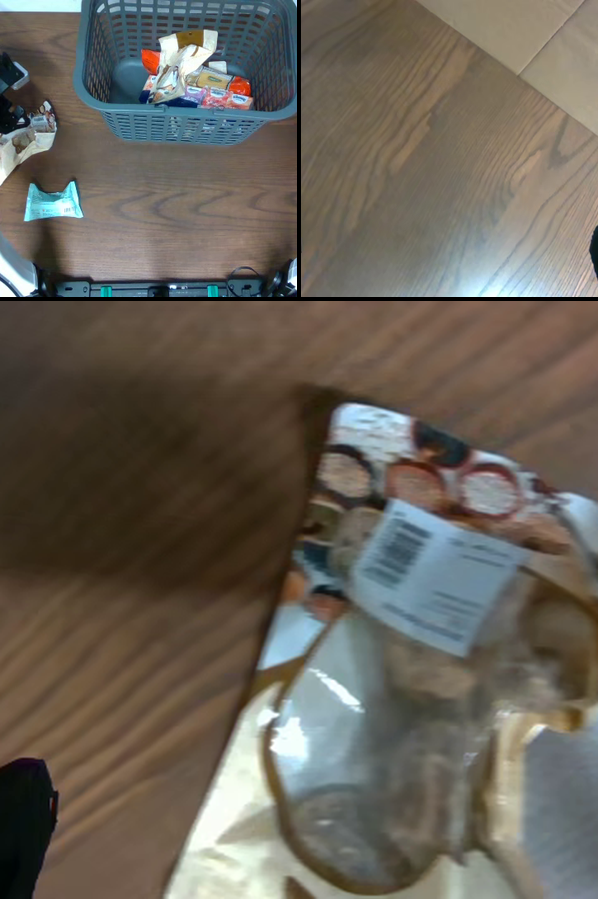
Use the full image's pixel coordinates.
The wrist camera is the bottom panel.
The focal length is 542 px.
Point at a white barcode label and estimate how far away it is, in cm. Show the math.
Position in the image: (432, 578)
Endpoints: (369, 540), (493, 608)
Size in the image = √((493 − 369)² + (608 − 540)²) = 141 px
Real size ≈ 4.9 cm
Depth = focal length × real size ÷ size in the image = 542 × 4.9 ÷ 141 = 18.8 cm
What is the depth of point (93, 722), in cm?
21.5
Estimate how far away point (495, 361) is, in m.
0.189
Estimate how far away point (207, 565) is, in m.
0.205
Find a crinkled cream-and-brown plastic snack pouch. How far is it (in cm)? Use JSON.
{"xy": [439, 700], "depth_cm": 17.3}
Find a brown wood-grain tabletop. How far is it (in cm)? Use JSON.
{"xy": [22, 683], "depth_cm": 21.5}
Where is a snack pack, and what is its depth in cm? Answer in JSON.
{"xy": [439, 648], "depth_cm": 16.9}
